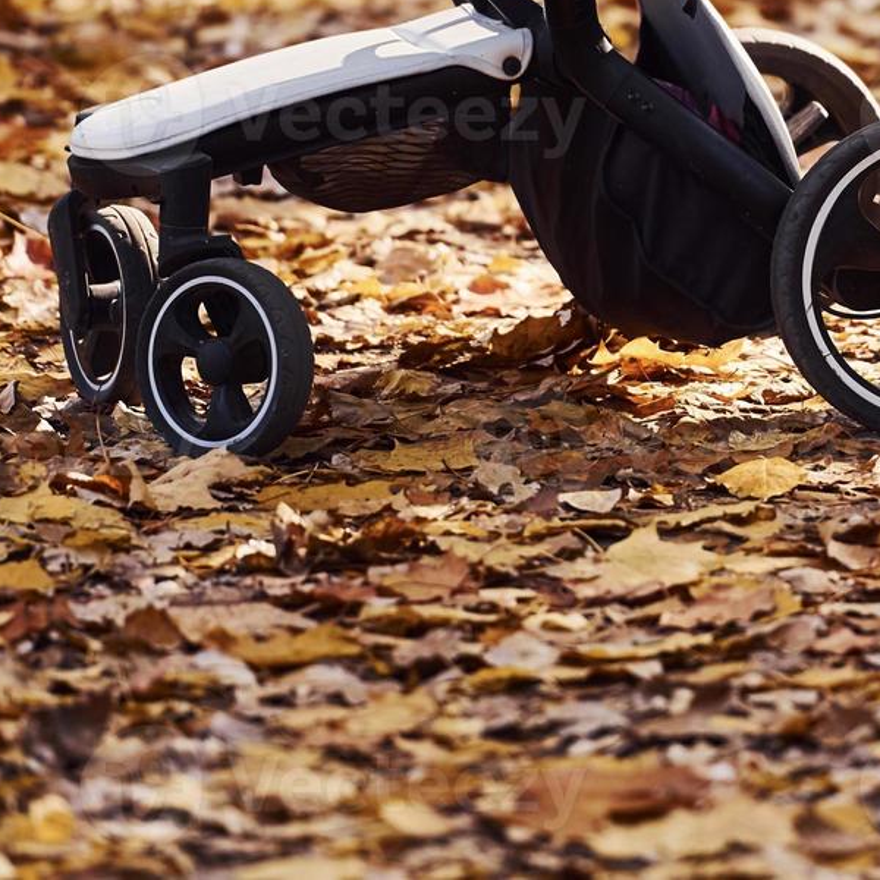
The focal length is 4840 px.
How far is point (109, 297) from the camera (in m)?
5.641
